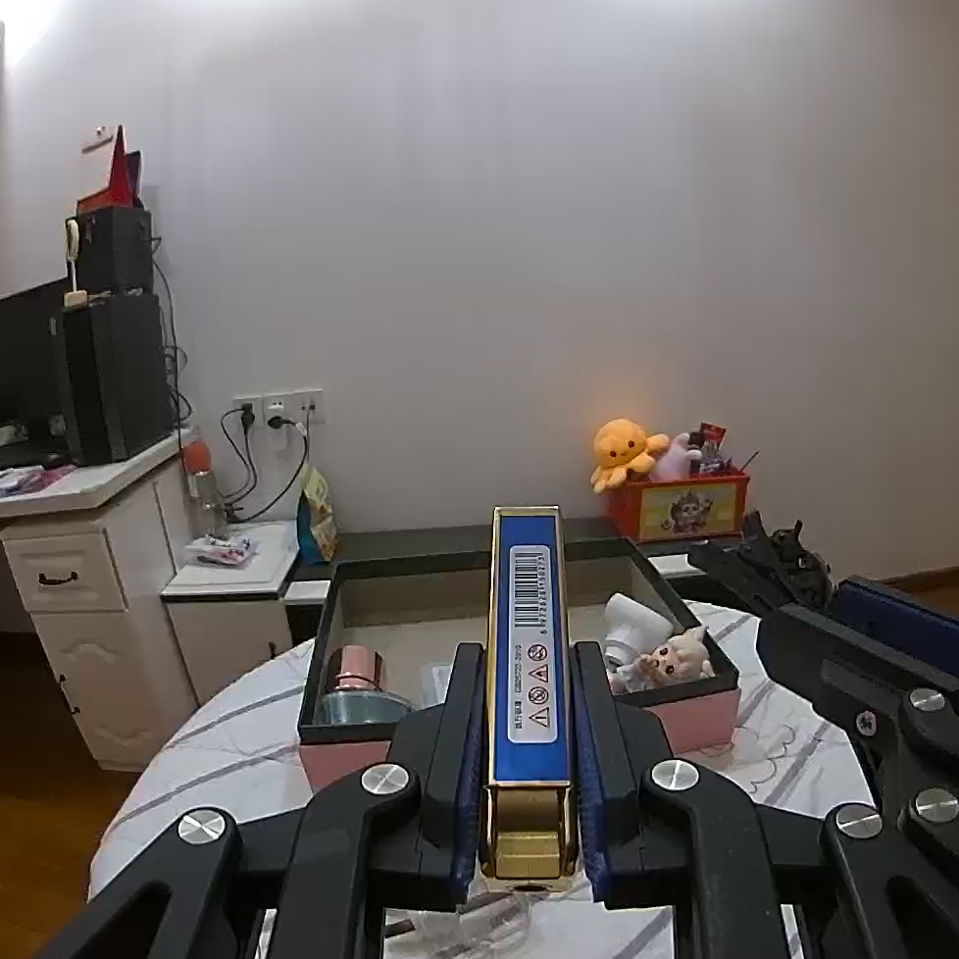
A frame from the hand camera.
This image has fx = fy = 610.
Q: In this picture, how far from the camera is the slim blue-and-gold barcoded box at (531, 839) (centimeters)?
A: About 8.6 cm from the camera.
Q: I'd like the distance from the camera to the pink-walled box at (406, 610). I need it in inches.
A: Roughly 21.2 in from the viewpoint.
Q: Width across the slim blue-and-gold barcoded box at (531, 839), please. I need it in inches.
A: Somewhere near 0.5 in.
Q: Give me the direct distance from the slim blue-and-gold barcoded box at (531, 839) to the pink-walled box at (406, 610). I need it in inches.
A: Just about 18.3 in.
